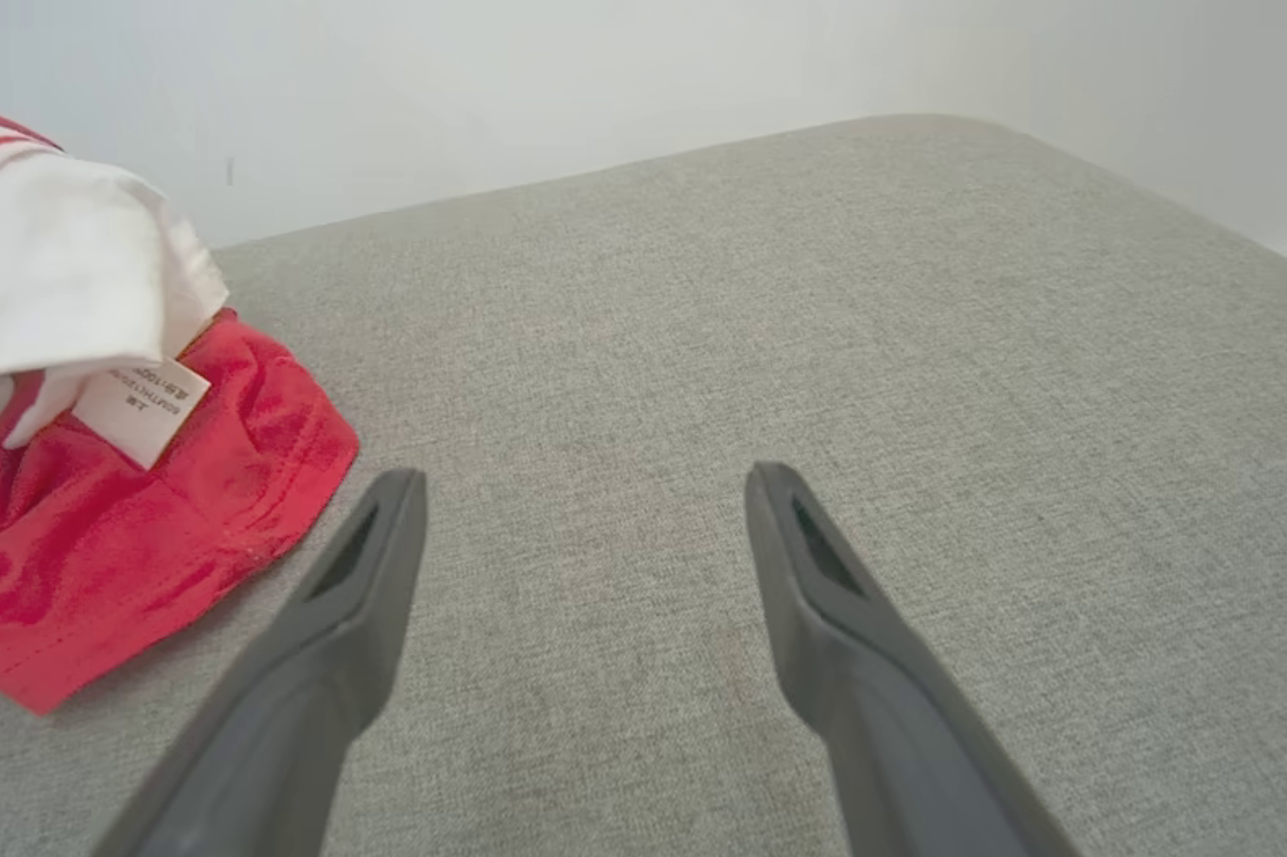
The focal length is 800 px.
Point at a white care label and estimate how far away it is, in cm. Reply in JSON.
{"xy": [137, 401], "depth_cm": 20.8}
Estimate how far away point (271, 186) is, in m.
0.578
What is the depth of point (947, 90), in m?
0.614
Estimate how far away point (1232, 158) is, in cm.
68.3
